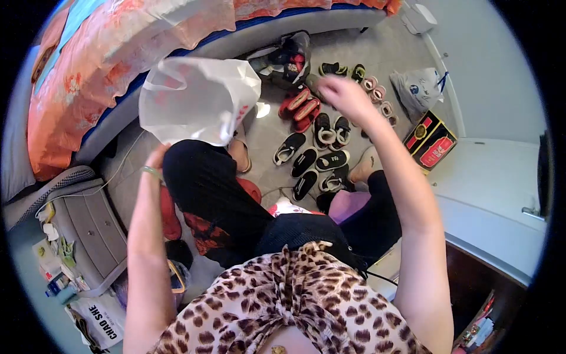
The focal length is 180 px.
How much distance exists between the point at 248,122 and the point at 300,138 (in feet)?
0.804

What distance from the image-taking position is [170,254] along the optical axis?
3.304 ft

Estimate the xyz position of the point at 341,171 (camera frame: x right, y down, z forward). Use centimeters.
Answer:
(31.9, -2.3, 83.4)

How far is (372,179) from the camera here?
2.073 ft

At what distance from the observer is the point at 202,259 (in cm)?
85.3

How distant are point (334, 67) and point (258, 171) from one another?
63.2 cm

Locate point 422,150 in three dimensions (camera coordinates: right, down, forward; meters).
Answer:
(0.805, -0.141, 0.743)

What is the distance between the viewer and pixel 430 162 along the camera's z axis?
0.763 meters

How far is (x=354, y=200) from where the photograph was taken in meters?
0.823

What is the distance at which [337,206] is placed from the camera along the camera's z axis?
2.581 ft

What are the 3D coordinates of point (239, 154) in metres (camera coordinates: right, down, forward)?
(-0.138, -0.081, 0.678)

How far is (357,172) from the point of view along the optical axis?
783mm

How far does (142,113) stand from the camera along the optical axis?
0.441 metres

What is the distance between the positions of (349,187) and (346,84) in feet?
2.141

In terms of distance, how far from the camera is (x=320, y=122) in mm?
749
